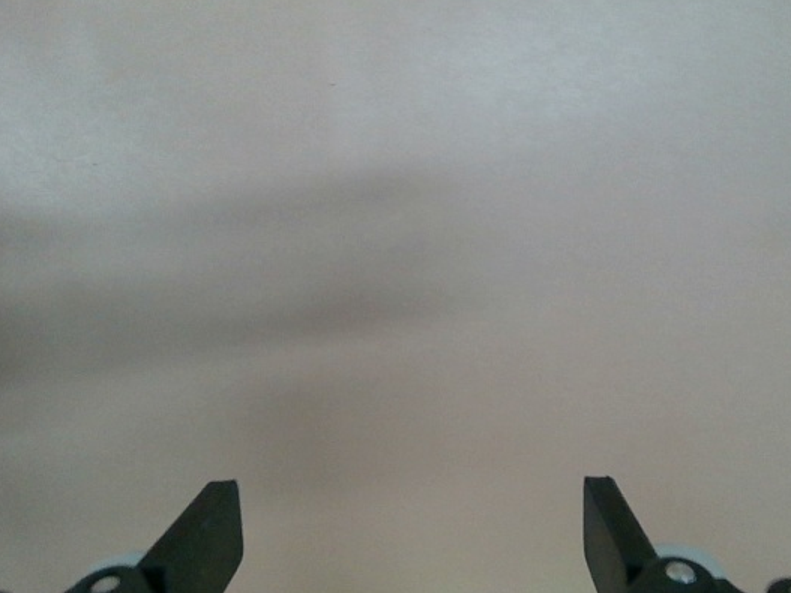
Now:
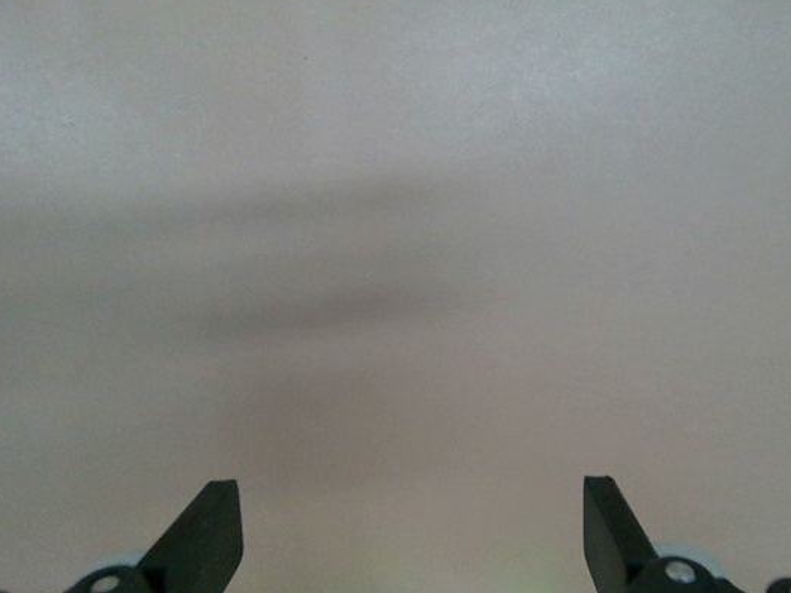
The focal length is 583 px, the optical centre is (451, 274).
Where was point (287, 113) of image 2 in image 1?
[315, 142]
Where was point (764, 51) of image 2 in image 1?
out of view
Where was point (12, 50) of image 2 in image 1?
[31, 91]
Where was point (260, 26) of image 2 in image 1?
[284, 54]
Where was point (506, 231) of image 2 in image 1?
[545, 253]
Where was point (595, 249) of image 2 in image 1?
[637, 268]
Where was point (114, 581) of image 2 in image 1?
on the gripper
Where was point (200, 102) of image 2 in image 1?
[225, 135]
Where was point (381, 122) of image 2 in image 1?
[413, 147]
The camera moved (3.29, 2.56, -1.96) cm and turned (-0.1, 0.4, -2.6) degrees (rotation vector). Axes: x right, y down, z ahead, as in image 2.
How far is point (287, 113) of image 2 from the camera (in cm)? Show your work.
Match in image 1: (315, 142)
Lens distortion: small
Without the rotation = (315, 142) rotated by (0.1, -0.4, 2.6) degrees = (317, 135)
Disparity in x = 317 - 287 = 30 px
Pixels from centre = 317 - 451 = -134 px
Depth = (focal length * move right - pixels from centre * move ahead) / disparity = (583 * 3.29 - (-134) * (-1.96)) / 30 = (1918.07 - 262.64) / 30 = 1655.43 / 30 = 55.2 cm
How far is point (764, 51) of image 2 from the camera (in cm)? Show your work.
Match in image 1: out of view, so can't triangulate
Depth by eye ~ 54.1 cm
